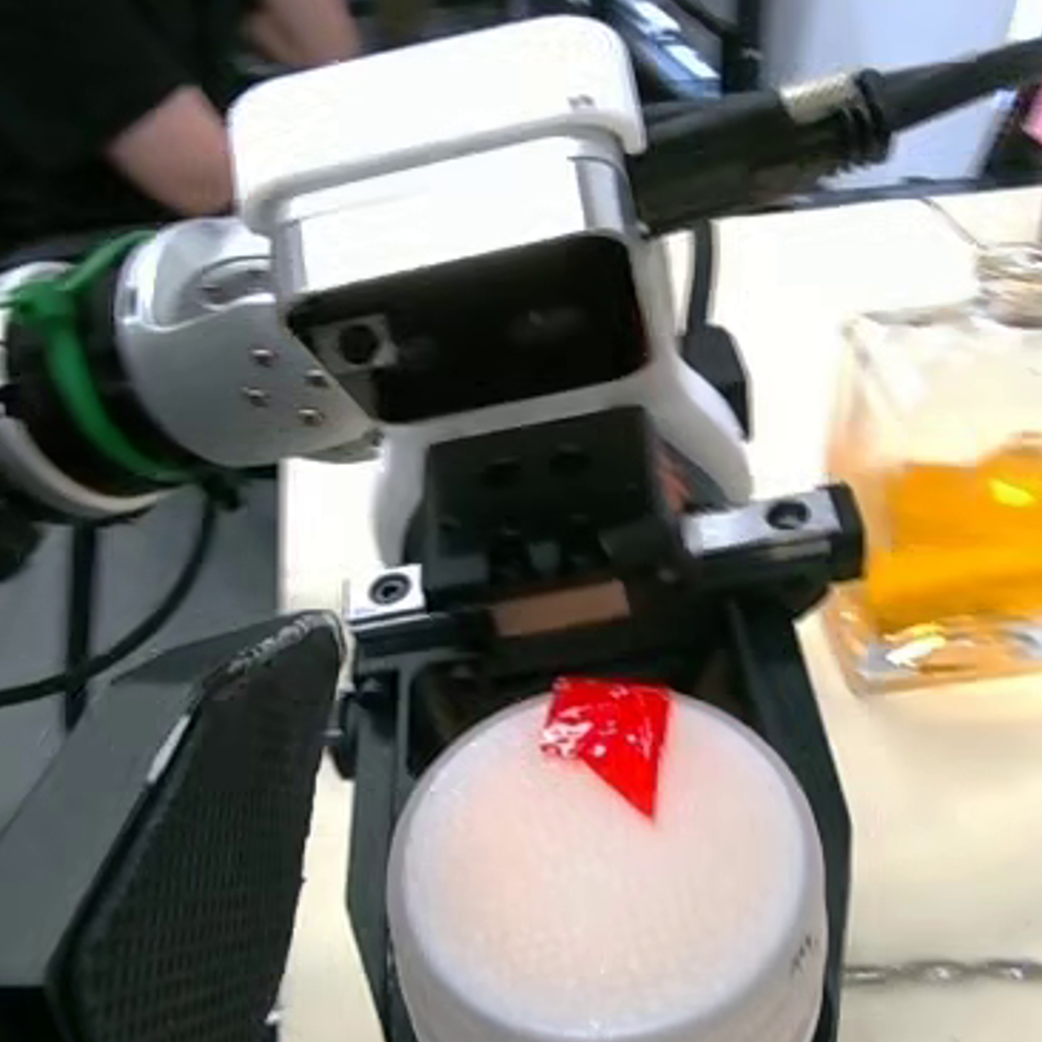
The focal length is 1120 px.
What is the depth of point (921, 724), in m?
0.365
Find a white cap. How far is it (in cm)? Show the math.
Position in the image: (607, 969)
Opposite edges: (394, 940), (824, 931)
Apparent size = sqrt((824 - 394)**2 + (940 - 931)**2) = 430 px
Real size ~ 3.4 cm
Depth = focal length * real size / apparent size = 1120 * 3.4 / 430 = 8.9 cm
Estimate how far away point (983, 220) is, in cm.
67.9
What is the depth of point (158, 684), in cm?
7.6
